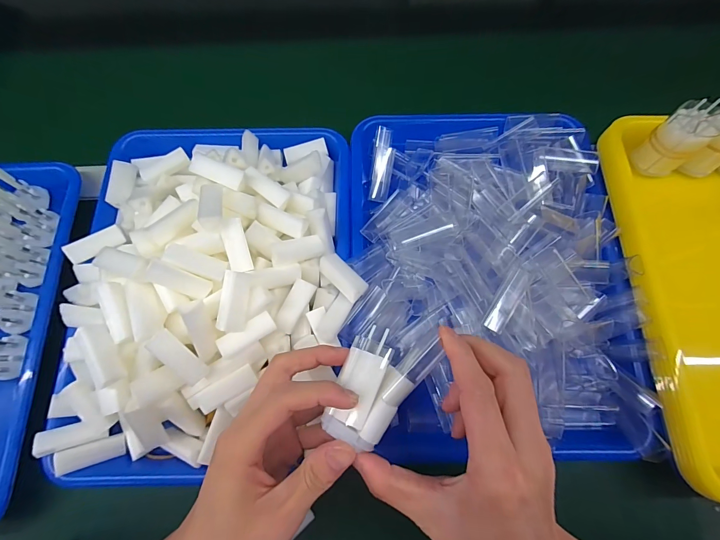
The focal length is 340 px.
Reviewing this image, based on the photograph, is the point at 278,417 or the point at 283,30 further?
the point at 283,30

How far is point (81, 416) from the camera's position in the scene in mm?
272

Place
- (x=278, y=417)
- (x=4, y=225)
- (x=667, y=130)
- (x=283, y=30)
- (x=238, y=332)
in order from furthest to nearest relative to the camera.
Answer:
(x=283, y=30), (x=4, y=225), (x=667, y=130), (x=238, y=332), (x=278, y=417)

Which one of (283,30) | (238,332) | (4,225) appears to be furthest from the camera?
(283,30)

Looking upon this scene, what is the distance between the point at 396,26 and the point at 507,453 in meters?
1.250

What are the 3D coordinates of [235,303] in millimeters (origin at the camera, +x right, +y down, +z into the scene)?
(-93, 25, 257)

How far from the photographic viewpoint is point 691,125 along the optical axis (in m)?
0.291

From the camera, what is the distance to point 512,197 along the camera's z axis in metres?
0.303

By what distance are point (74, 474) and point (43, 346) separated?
0.119 meters

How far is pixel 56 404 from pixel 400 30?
1246 mm

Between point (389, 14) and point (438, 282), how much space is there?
1114mm

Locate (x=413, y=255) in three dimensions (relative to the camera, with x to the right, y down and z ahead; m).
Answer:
(0.049, -0.013, 0.314)

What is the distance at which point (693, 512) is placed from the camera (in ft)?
0.923

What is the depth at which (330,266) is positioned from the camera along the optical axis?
0.288 metres

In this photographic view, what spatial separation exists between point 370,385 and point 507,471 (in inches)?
3.36

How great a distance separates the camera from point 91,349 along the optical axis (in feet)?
0.796

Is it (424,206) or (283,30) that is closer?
(424,206)

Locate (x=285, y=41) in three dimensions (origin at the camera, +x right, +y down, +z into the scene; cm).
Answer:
(-22.0, -67.2, 101.3)

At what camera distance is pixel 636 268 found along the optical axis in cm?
29.2

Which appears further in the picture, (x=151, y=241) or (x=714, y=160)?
(x=714, y=160)

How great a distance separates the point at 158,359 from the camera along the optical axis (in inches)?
9.83

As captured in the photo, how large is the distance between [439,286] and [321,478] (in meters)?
0.173

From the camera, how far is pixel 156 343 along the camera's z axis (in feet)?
0.816
